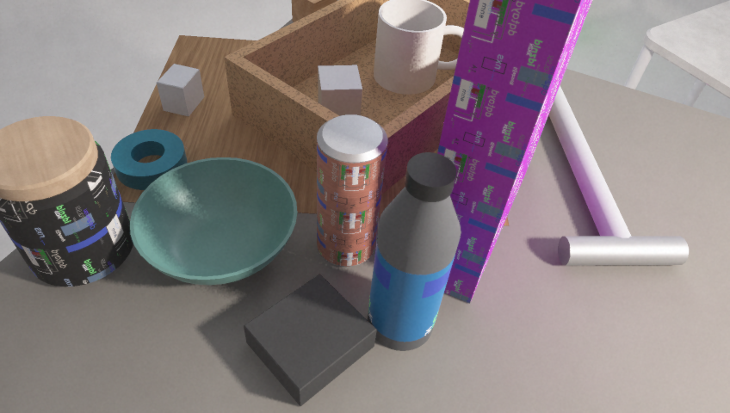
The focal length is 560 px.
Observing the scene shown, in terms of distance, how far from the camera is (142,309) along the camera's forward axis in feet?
1.50

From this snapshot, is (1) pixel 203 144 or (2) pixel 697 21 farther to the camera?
(2) pixel 697 21

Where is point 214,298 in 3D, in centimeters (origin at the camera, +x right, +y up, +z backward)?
(-12.5, -7.7, -46.8)

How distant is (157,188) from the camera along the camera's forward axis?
495mm

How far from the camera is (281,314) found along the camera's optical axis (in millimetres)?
430

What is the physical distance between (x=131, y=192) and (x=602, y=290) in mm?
447

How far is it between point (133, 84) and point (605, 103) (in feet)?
5.02

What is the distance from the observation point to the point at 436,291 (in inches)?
15.46

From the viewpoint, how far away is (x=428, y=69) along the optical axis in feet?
2.14

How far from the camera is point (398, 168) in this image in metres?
0.56

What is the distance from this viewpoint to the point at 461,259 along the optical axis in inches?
17.55

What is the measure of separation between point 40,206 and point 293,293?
0.629 ft

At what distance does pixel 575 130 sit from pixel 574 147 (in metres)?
0.03

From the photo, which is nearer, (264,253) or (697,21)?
(264,253)

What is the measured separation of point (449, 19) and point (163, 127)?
377 millimetres

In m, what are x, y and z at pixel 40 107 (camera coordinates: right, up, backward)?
(-0.974, 0.299, -1.686)

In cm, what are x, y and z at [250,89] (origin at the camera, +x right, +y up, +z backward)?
(-11.7, 11.9, -57.4)

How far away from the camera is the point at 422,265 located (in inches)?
14.26

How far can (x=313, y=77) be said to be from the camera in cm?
68.3

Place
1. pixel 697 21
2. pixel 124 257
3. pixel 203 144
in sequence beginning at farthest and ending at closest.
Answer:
pixel 697 21, pixel 203 144, pixel 124 257

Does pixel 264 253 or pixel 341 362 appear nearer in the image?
pixel 341 362

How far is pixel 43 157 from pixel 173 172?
11.8cm

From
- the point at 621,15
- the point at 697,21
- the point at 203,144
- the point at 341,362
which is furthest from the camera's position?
the point at 621,15
